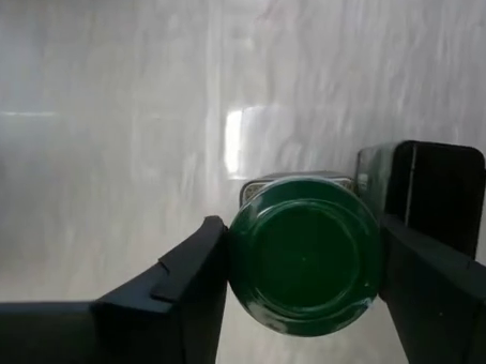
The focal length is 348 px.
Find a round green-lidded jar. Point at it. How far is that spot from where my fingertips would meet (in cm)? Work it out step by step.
Where the fingertips would meet: pixel (300, 235), depth ~ 11.0 cm
Round green-lidded jar: pixel (305, 261), depth ~ 9.6 cm
Ahead = object depth - fingertip depth = 9.6 - 11.0 = -1.4 cm
Right of the fingertips ~ 0.0 cm
Down from the fingertips ~ 0.5 cm
Total distance = sqrt(ahead**2 + right**2 + down**2) = sqrt((-1.4)**2 + 0.0**2 + 0.5**2) = 1.5 cm
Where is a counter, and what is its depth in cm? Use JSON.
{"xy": [137, 106], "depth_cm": 20.9}
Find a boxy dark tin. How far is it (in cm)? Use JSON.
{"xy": [435, 188], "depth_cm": 11.5}
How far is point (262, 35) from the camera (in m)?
0.202
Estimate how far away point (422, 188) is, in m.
0.115
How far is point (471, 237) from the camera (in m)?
0.115
